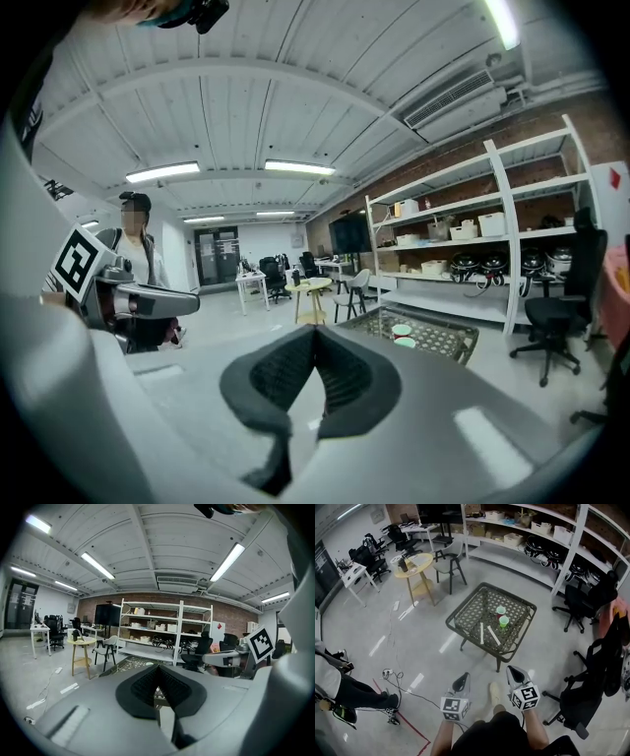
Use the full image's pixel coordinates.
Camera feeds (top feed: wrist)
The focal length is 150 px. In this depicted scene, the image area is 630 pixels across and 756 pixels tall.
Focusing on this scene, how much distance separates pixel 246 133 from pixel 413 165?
279.4 cm

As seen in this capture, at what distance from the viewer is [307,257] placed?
4099mm

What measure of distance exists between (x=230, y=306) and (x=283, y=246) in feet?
9.824

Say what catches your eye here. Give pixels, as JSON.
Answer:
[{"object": "table", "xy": [443, 346]}]

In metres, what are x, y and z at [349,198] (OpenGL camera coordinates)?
(0.915, 1.487, -3.963)

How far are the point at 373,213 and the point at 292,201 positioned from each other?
2.755m

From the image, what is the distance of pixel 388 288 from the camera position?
2.952 meters

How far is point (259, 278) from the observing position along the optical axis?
2.889m

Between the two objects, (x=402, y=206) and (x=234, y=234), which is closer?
(x=402, y=206)

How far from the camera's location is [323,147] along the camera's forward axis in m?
2.269

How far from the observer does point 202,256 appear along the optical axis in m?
4.984

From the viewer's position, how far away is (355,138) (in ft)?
6.752

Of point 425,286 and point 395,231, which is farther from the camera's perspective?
point 395,231

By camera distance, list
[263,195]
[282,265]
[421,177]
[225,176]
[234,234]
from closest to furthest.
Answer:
[421,177], [225,176], [263,195], [282,265], [234,234]

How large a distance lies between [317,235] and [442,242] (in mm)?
4680

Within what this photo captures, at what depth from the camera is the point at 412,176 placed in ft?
7.380

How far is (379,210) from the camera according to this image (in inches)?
120.87

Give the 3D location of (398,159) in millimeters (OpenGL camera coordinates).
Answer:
(1525, 1724, -2294)
